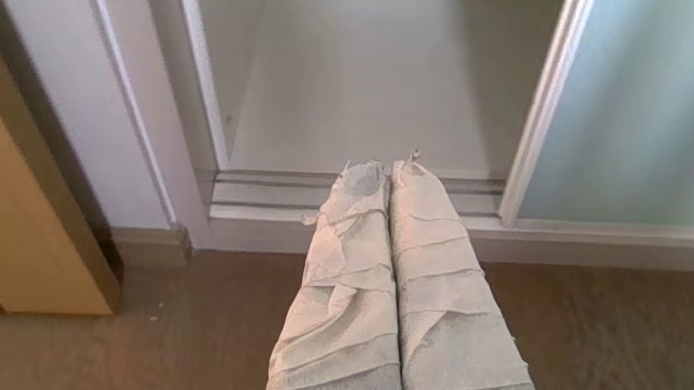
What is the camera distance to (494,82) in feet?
3.381

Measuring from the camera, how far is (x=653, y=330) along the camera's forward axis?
83.7cm

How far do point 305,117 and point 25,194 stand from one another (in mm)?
475

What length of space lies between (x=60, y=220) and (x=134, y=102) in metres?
0.141

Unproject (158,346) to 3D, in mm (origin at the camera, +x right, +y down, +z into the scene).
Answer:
(-239, 192, 784)

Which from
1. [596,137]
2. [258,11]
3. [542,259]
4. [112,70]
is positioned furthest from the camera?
[258,11]

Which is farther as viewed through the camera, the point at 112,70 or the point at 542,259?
the point at 542,259

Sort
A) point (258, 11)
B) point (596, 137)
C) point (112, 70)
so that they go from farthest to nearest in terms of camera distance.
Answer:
point (258, 11) > point (596, 137) > point (112, 70)

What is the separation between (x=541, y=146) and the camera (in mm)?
745

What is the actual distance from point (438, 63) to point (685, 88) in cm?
44.8

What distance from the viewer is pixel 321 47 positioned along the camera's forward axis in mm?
1078

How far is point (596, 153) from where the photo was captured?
752 millimetres

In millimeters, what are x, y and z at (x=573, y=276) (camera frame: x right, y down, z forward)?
(315, 114, 887)

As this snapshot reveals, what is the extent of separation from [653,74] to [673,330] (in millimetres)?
369

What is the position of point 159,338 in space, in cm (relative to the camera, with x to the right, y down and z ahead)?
(-24.0, 18.3, 79.0)

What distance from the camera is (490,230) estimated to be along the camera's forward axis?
0.855 metres

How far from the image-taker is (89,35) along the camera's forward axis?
56.4 centimetres

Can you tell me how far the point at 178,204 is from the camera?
796 millimetres

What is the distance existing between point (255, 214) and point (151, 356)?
0.747 ft

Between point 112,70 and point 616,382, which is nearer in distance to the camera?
point 112,70

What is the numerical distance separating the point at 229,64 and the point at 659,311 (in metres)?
0.676

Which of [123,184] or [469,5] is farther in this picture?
[469,5]

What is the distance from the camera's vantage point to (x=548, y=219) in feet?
2.804
